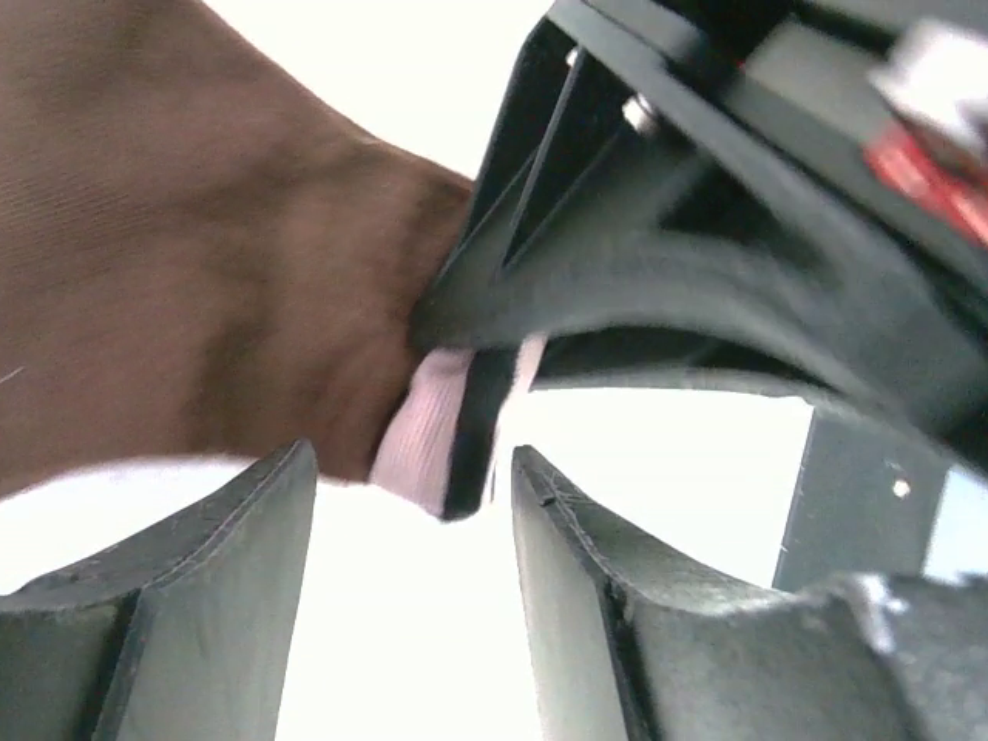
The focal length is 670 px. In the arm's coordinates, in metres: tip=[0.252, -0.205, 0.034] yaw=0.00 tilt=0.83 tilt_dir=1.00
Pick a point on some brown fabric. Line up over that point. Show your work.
Brown fabric: at (116, 250)
Spot straight below the gripper: (368, 429)
Offset right in the image ~ -0.054 m
Offset up in the image ~ 0.045 m
Image right, in the arm's axes = (cos(yaw), sin(yaw)) = (cos(0.00), sin(0.00)) = (1.000, 0.000)
Image up, in the arm's axes = (-sin(yaw), cos(yaw)) = (0.000, 1.000)
Move = offset right * image right + offset up * image up = -0.054 * (1.000, 0.000) + 0.045 * (0.000, 1.000) = (-0.054, 0.045) m
Goal = tip + move = (0.252, -0.205) + (-0.054, 0.045) = (0.198, -0.160) m
Length of the move = sqrt((-0.054)**2 + 0.045**2) = 0.070 m
Lined up before moving (within 0.02 m)? 0.070 >= 0.02, so no
